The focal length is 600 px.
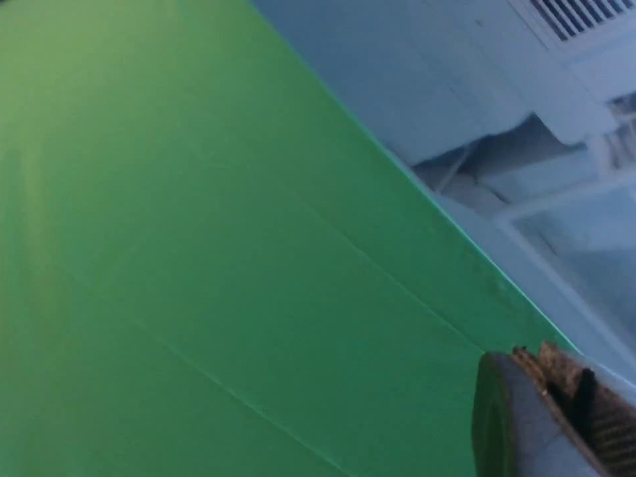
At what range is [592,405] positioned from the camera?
0.095 metres

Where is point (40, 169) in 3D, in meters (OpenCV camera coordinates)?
(-0.190, -0.048, 0.410)

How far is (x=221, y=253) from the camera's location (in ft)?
1.443

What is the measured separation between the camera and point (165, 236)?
42.9 centimetres

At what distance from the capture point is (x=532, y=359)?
11.0cm

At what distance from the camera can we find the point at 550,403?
9.5 centimetres

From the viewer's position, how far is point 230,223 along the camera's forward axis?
44.7 centimetres

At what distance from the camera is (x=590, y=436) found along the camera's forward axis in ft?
0.302

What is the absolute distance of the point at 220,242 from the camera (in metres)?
0.441

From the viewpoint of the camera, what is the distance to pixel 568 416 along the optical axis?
97 mm

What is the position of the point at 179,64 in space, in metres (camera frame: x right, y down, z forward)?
(-0.107, -0.134, 0.461)

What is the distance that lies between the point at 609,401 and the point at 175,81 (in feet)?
1.380

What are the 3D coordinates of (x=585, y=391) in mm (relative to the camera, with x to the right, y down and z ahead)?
(43, 25, 98)
